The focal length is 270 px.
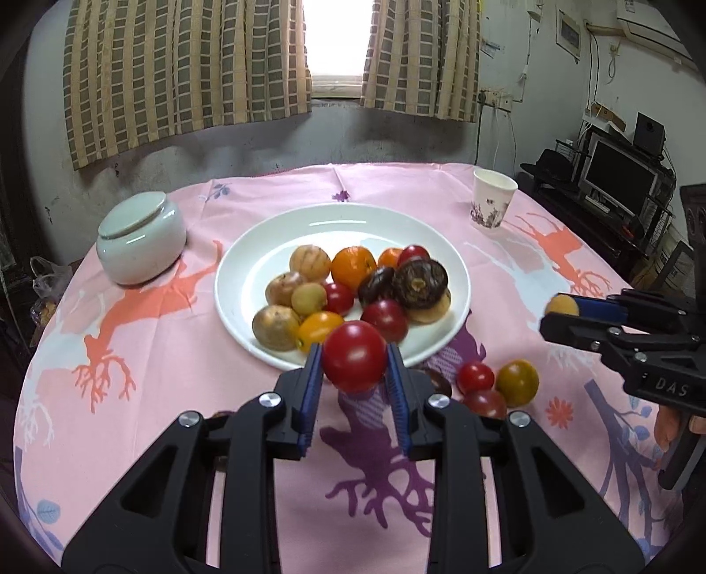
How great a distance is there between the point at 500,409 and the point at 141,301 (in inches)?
14.41

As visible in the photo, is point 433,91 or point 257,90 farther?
point 433,91

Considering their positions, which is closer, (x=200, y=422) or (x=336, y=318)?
(x=200, y=422)

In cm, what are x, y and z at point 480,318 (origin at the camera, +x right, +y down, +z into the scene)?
(13.2, 4.0, 25.7)

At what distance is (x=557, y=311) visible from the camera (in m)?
0.129

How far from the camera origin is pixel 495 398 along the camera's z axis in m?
0.155

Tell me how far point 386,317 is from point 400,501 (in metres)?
0.137

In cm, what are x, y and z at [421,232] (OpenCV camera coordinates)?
(8.5, -5.9, 32.6)

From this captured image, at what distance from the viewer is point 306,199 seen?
0.417 metres

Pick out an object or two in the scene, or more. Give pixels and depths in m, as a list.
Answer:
- red tomato (354,356): 0.106 m
- pale green lidded jar (140,239): 0.241 m
- paper cup (492,199): 0.344 m
- white plate (353,221): 0.352 m

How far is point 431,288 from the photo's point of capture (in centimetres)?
20.2

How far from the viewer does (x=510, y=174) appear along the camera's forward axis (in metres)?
1.150

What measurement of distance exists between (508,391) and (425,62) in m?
0.907

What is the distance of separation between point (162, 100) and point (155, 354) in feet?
2.862

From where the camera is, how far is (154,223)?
0.256 meters

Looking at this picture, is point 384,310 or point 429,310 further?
point 429,310

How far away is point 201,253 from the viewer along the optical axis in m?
0.313

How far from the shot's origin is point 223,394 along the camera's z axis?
182 millimetres
